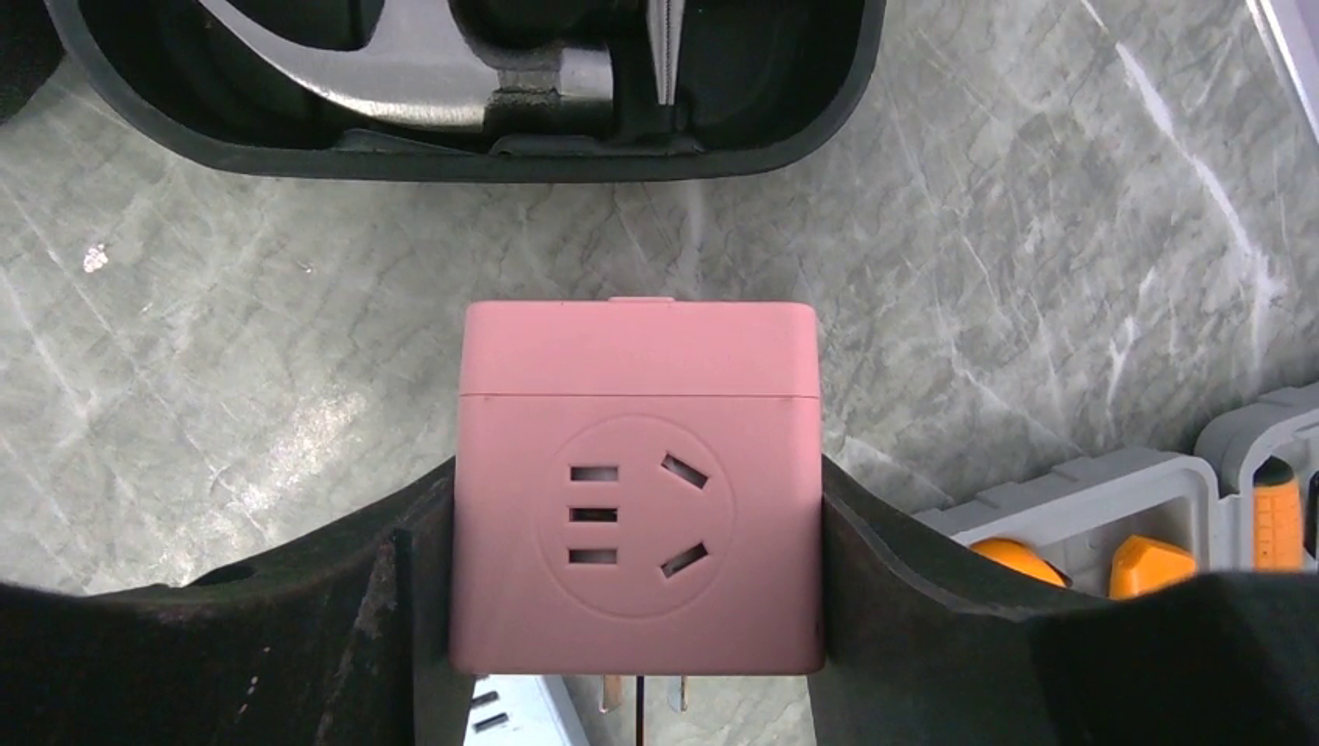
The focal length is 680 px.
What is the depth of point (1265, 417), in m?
0.20
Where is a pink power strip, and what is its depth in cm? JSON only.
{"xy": [638, 485], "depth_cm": 10.4}
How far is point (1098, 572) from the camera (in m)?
0.21
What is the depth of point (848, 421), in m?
0.19
